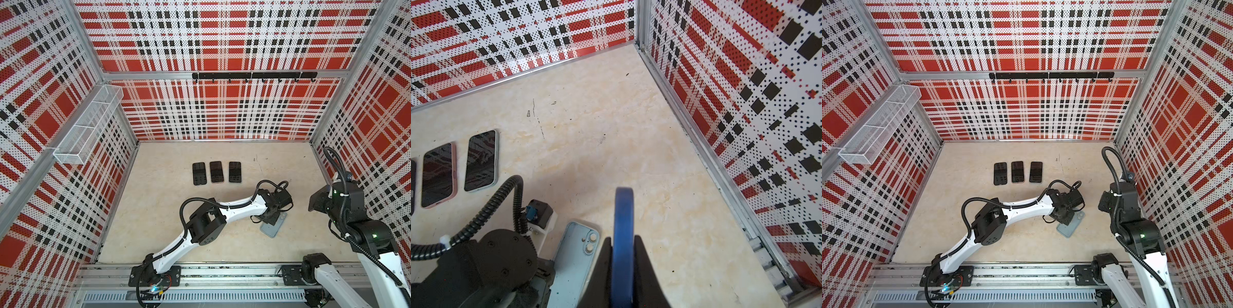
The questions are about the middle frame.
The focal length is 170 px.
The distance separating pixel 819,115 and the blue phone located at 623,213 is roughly 305 mm.
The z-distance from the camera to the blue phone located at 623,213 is 67 mm.
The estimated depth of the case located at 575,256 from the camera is 335 mm.
